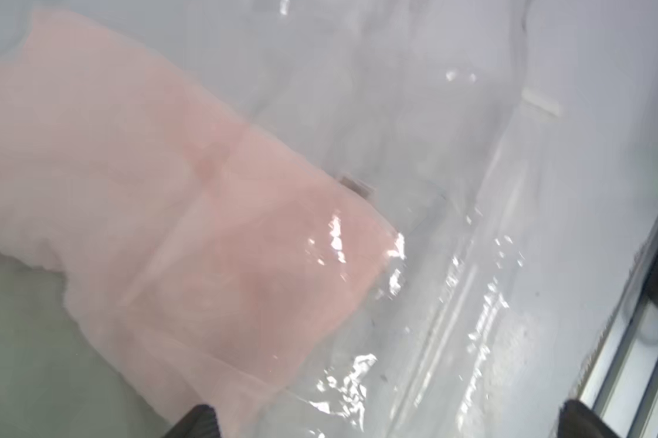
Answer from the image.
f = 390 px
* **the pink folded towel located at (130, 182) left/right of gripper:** left
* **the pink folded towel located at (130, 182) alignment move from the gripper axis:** left by 6 in, down by 1 in
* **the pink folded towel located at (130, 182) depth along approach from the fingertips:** 7 in
